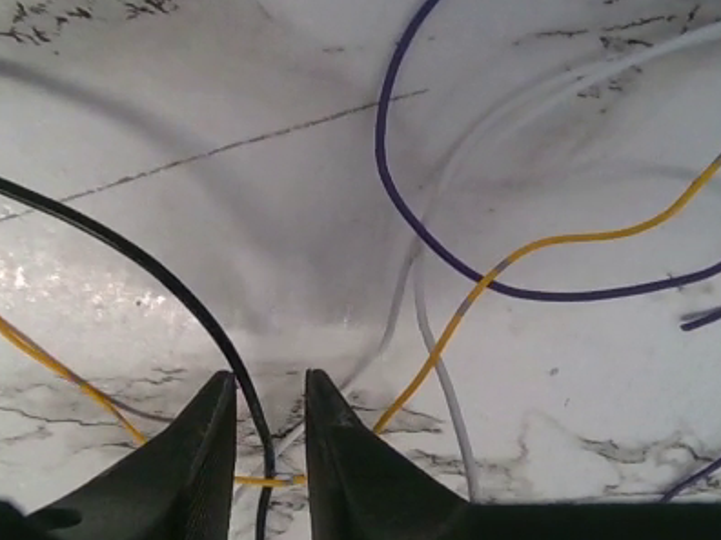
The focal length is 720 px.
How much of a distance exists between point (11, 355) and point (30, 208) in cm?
3.7

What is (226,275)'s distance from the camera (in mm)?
153

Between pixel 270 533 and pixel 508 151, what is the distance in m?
0.119

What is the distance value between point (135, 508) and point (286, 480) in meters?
0.115

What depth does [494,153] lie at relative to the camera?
0.152 metres

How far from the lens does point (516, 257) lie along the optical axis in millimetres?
164

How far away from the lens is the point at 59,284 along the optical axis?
14.7cm

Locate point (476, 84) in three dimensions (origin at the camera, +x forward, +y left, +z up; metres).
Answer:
(0.144, -0.022, 0.036)

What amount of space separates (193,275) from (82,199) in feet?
0.092

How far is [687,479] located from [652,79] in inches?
4.70

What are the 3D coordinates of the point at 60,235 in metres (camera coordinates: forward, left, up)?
(0.142, 0.062, 0.007)

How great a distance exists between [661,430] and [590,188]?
0.079 m

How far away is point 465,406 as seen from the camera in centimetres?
18.3

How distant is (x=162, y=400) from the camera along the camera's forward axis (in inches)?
6.54

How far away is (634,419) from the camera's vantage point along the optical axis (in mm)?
195

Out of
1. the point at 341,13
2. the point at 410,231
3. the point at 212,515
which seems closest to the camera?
the point at 212,515

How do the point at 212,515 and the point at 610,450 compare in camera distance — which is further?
the point at 610,450

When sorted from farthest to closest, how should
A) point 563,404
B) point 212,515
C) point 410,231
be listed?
point 563,404
point 410,231
point 212,515

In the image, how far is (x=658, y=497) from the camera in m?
0.211

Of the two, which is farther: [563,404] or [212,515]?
[563,404]

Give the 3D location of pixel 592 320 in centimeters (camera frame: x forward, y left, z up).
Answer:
(17.7, -5.5, -1.2)

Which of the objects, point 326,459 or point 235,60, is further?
point 235,60

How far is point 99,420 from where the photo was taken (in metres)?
0.165
